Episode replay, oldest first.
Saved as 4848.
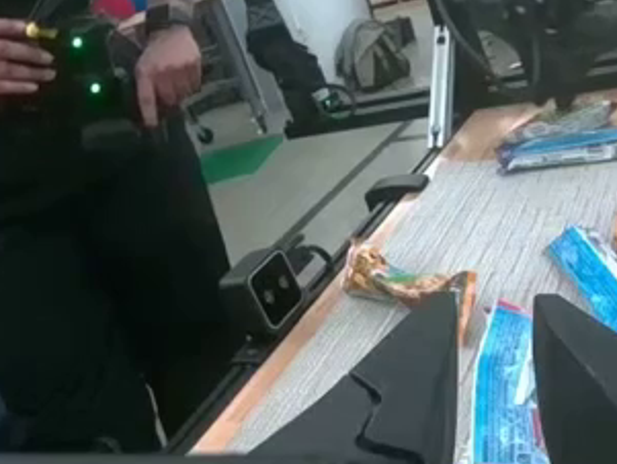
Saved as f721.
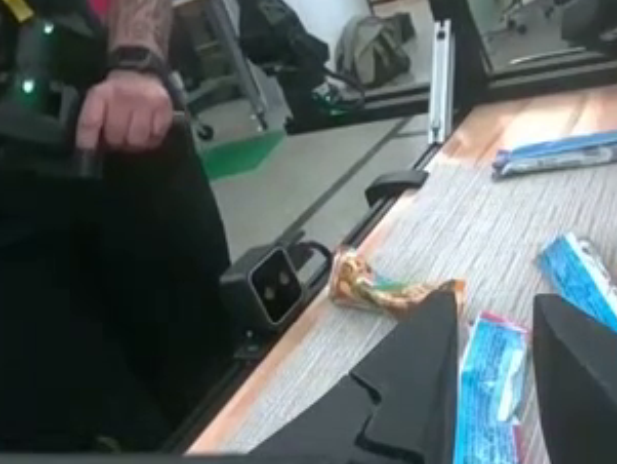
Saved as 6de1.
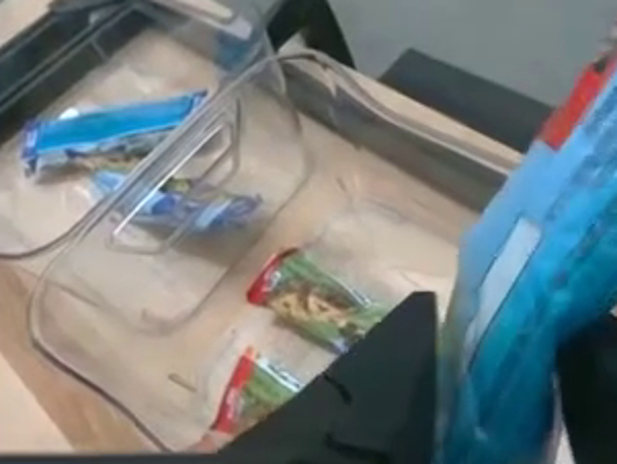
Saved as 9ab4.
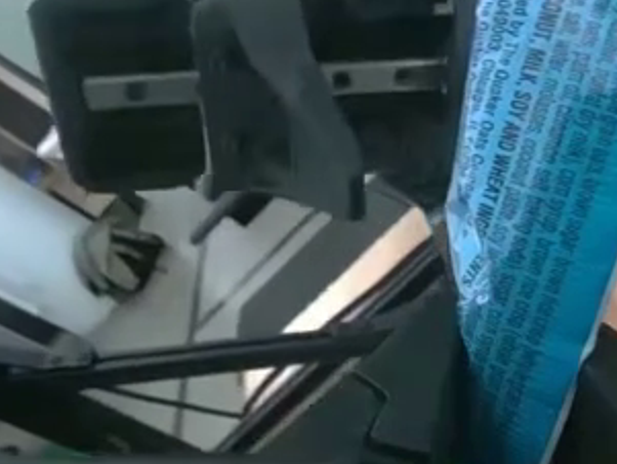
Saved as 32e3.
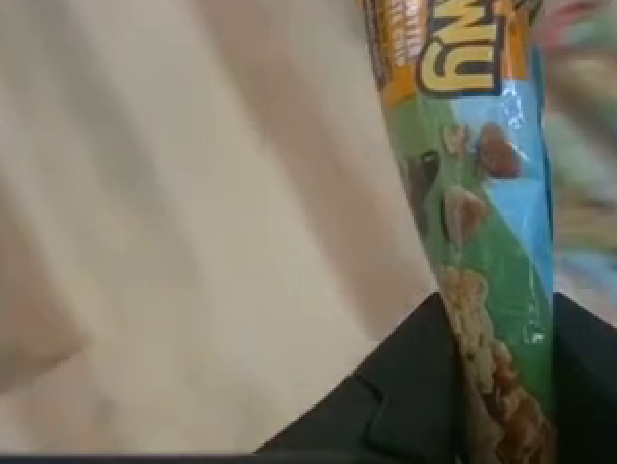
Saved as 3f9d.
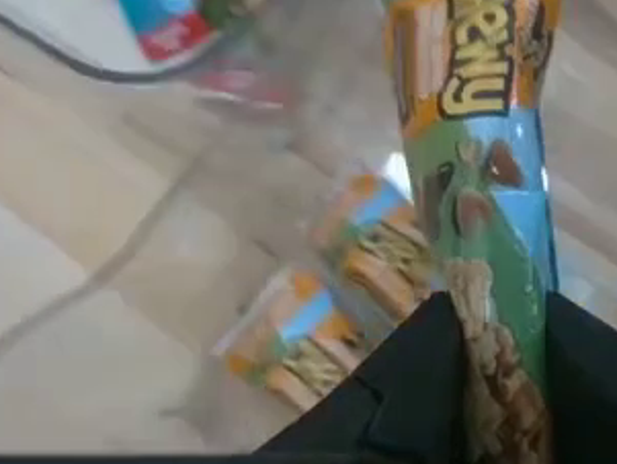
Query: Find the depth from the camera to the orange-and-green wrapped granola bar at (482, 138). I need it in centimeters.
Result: The depth is 9.3 centimeters.
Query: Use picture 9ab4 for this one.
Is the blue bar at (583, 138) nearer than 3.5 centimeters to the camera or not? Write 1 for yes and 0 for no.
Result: 0
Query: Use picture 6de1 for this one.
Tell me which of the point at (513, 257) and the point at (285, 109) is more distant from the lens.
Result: The point at (285, 109) is the more distant one.
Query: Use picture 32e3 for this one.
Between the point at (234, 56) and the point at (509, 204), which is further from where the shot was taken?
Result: It's the point at (234, 56).
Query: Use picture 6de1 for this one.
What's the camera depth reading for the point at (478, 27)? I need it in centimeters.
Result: The depth is 158.5 centimeters.
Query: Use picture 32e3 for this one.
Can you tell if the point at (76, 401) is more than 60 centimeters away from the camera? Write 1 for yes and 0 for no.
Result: 0
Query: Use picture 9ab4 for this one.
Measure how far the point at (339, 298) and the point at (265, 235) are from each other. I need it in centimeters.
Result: I get 271.0 centimeters.
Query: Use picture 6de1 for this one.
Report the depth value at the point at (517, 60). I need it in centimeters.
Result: Somewhere near 148.3 centimeters.
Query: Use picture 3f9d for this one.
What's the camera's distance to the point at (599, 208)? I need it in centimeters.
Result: Estimated at 23.7 centimeters.
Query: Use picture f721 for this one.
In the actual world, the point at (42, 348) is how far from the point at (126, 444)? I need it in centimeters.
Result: Around 15.3 centimeters.
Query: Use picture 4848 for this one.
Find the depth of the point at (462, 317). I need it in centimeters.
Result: Close to 39.4 centimeters.
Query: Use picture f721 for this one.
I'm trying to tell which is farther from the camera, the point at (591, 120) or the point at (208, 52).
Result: the point at (208, 52)
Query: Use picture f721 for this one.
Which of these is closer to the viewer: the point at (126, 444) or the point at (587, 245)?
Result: The point at (587, 245) is in front.
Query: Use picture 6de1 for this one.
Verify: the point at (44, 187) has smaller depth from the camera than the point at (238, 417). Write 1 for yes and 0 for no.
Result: 0
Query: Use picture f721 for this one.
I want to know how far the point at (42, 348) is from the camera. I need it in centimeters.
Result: About 76.0 centimeters from the camera.
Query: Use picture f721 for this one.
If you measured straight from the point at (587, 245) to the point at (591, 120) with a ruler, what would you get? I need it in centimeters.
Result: I get 26.1 centimeters.
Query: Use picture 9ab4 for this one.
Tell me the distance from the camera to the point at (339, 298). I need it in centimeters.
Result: Roughly 70.5 centimeters.
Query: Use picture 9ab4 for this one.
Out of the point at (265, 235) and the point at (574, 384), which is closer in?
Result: The point at (574, 384), I think.
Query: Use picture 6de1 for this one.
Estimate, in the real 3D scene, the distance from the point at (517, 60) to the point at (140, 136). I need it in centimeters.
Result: Somewhere around 123.4 centimeters.
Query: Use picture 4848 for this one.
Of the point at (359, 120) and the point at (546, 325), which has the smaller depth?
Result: the point at (546, 325)
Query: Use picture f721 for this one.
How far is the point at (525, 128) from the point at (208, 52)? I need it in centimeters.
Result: They're about 338.8 centimeters apart.
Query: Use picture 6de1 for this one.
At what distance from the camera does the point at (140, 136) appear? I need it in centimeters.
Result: 45.4 centimeters from the camera.
